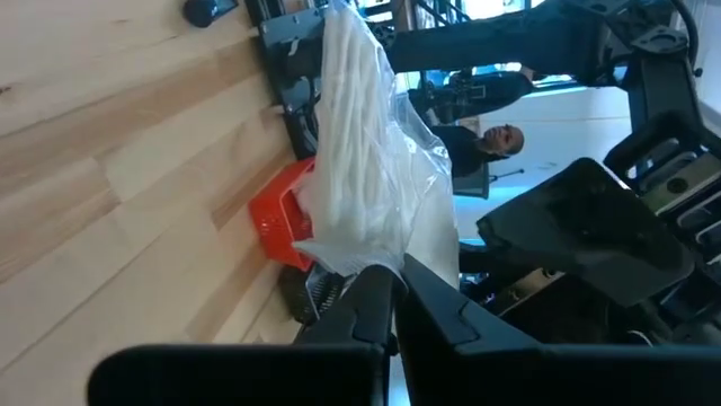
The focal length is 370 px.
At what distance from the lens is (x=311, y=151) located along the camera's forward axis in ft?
1.92

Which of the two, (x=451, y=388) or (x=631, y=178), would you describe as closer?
(x=451, y=388)

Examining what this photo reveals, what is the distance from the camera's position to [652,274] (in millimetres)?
136

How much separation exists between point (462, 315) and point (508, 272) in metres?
0.13

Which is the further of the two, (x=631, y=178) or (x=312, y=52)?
(x=312, y=52)

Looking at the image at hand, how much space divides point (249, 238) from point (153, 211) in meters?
0.14

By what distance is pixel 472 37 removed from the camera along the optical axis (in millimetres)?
417

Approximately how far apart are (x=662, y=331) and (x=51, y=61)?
430 millimetres

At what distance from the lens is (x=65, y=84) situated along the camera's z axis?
0.27 m

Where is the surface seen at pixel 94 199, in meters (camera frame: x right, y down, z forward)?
(-0.210, -0.006, 0.283)

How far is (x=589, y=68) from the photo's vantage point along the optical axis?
0.39 meters

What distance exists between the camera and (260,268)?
0.48 m

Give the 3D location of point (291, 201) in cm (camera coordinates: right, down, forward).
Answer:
(-10.8, -0.8, 55.3)

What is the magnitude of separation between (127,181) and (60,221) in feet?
0.21

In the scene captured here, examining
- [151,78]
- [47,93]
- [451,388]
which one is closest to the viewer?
[451,388]

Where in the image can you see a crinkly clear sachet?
[366,168]

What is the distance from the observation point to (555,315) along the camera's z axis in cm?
17.7

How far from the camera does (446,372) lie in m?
0.06
